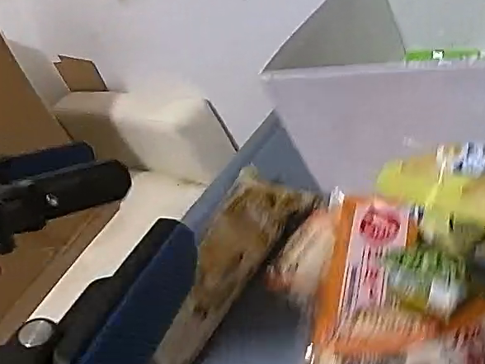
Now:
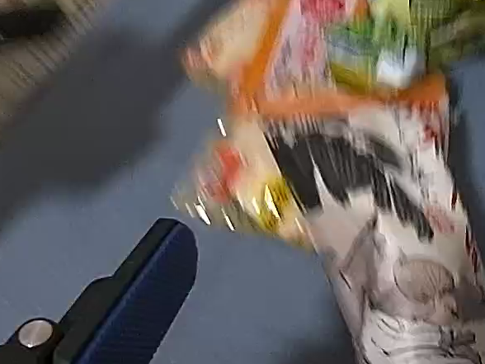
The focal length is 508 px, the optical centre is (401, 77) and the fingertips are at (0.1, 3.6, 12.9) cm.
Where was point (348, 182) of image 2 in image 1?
out of view
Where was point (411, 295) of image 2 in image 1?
out of view
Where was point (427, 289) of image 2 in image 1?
out of view
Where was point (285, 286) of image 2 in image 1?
out of view
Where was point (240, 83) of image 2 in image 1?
[317, 305]
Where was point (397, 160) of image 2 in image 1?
out of view
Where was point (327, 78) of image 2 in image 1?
[390, 302]
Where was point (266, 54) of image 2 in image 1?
[336, 279]
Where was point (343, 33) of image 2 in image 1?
[397, 262]
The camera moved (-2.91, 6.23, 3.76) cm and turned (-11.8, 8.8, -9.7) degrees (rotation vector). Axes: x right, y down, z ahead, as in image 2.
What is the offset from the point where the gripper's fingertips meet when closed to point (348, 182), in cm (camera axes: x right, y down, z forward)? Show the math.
In image 1: out of view, so can't triangulate
Depth ≈ 15.9 cm
Right of the camera = (x - centre x) × depth / focal length = (348 - 401) × 15.9 / 508 = -1.7 cm
Down from the camera = (y - centre y) × depth / focal length = (182 - 77) × 15.9 / 508 = 3.3 cm
From the fingertips = (right, down, depth) - fingertips = (-1.7, 3.3, 15.9) - (0.1, 3.6, 12.9) = (-1.8, -0.3, 3.0) cm
Between the fingers? no
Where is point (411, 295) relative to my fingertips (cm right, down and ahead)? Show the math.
In image 1: out of view, so can't triangulate
Depth ≈ 13.6 cm
Right of the camera ≈ 0.3 cm
Down from the camera ≈ 6.3 cm
From the fingertips = (right, down, depth) - fingertips = (0.3, 6.3, 13.6) - (0.1, 3.6, 12.9) = (0.2, 2.7, 0.7) cm
Between the fingers? no
